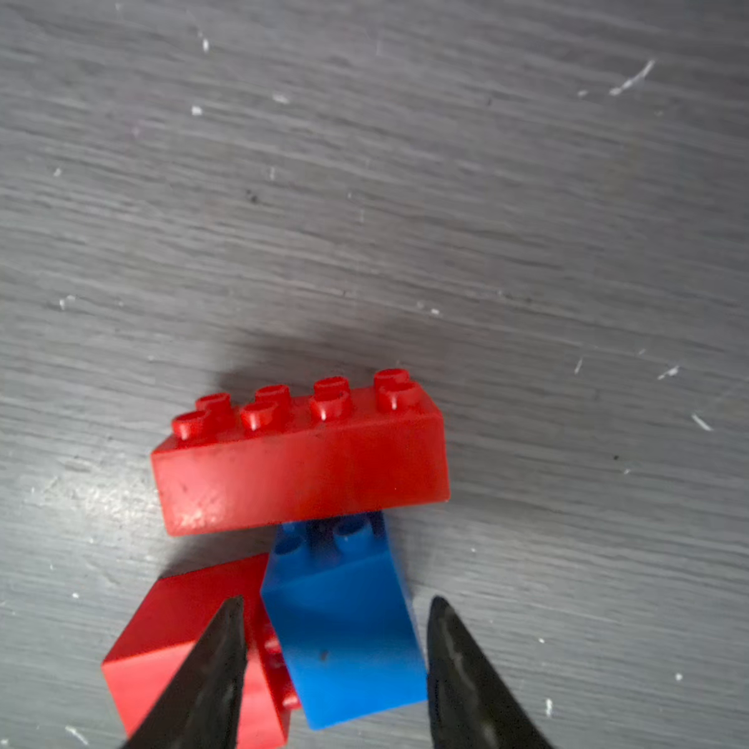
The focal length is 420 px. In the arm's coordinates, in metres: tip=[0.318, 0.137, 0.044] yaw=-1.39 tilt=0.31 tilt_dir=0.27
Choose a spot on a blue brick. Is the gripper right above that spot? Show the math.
Blue brick: at (333, 591)
Going straight down, the gripper lands at: (346, 617)
Gap right in the image ≈ -0.003 m
Gap up in the image ≈ 0.007 m
Image right, in the arm's axes = (cos(yaw), sin(yaw)) = (cos(-1.39), sin(-1.39)) = (0.180, -0.984)
Image up, in the arm's axes = (-sin(yaw), cos(yaw)) = (0.984, 0.180)
Move = gap right × image right + gap up × image up = -0.003 × (0.180, -0.984) + 0.007 × (0.984, 0.180) = (0.006, 0.004) m
Goal = tip + move = (0.318, 0.137) + (0.006, 0.004) = (0.324, 0.141) m
Length of the move = √(0.006² + 0.004²) = 0.007 m
Lined up (within 0.02 m)? 0.007 < 0.02, so yes
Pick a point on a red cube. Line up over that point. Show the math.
Red cube: at (341, 450)
Going straight down, the gripper lands at: (346, 617)
Gap right in the image ≈ -0.002 m
Gap up in the image ≈ 0.036 m
Image right, in the arm's axes = (cos(yaw), sin(yaw)) = (cos(-1.39), sin(-1.39)) = (0.180, -0.984)
Image up, in the arm's axes = (-sin(yaw), cos(yaw)) = (0.984, 0.180)
Move = gap right × image right + gap up × image up = -0.002 × (0.180, -0.984) + 0.036 × (0.984, 0.180) = (0.035, 0.008) m
Goal = tip + move = (0.318, 0.137) + (0.035, 0.008) = (0.353, 0.145) m
Length of the move = √(0.035² + 0.008²) = 0.036 m
Lined up before the move (within 0.02 m)? 0.036 ≥ 0.02, so no
